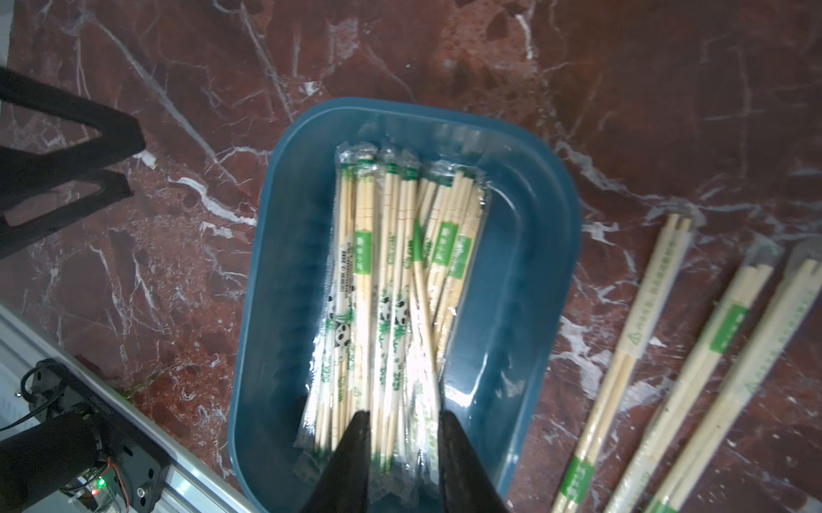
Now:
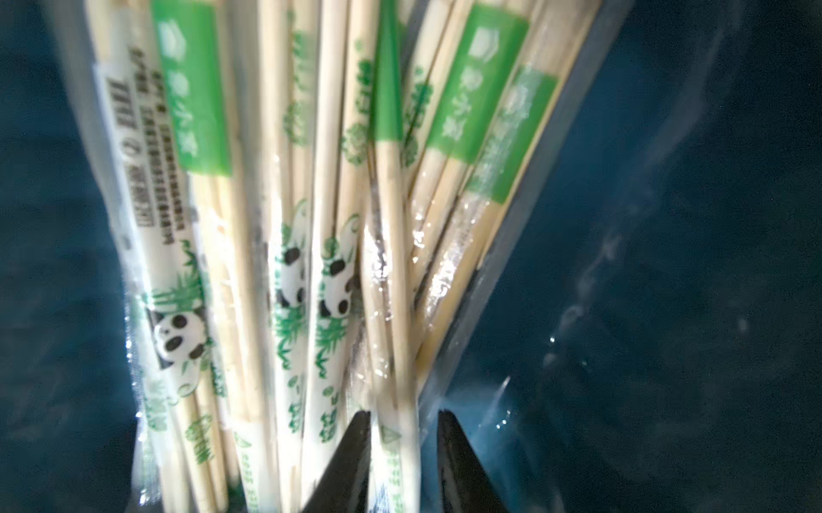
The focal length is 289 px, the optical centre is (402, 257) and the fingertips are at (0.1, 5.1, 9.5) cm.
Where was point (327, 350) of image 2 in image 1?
[397, 339]
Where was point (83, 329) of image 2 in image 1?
[295, 341]
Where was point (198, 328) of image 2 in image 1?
[348, 332]
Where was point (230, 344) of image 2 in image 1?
[360, 338]
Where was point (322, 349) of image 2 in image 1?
[395, 338]
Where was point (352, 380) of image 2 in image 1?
[408, 357]
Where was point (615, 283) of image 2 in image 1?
[509, 309]
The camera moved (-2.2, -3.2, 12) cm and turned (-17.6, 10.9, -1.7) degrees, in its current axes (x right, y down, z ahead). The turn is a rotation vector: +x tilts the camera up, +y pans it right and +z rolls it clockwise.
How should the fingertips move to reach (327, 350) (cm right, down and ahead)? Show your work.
Match in image 1: (397, 339)
Lens distortion: small
Without the rotation = (397, 339) rotated by (17.6, -10.9, 1.7) degrees = (341, 248)
Disparity in y = 248 - 350 = -102 px
Pixels from centre = 248 - 257 = -9 px
Depth = (focal length × move down - pixels from centre × move ahead) / disparity = (289 × (-3.2) - (-9) × 12) / (-102) = (-924.8 - (-108)) / (-102) = -816.8 / (-102) = 8.0 cm
Right of the camera ≈ -2.1 cm
Down from the camera ≈ 2.4 cm
From the fingertips = (right, down, depth) - fingertips = (-2.1, 2.4, 8.0) - (0.1, 5.1, 9.5) = (-2.2, -2.7, -1.5) cm
Is that point where the fingertips would close? no
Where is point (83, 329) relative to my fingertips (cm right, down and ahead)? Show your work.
Match in image 1: (295, 341)
Lens distortion: small
Without the rotation = (295, 341) rotated by (17.6, -10.9, 1.7) degrees = (231, 249)
Disparity in x = 231 - 83 = 148 px
Pixels from centre = 231 - 402 = -171 px
Depth = (focal length × move right - pixels from centre × move ahead) / disparity = (289 × (-2.2) - (-171) × 12) / 148 = (-635.8 - (-2052)) / 148 = 1416.2 / 148 = 9.6 cm
Right of the camera ≈ -10.7 cm
Down from the camera ≈ 2.2 cm
From the fingertips = (right, down, depth) - fingertips = (-10.7, 2.2, 9.6) - (0.1, 5.1, 9.5) = (-10.8, -2.9, 0.1) cm
Is that point where the fingertips would close? no
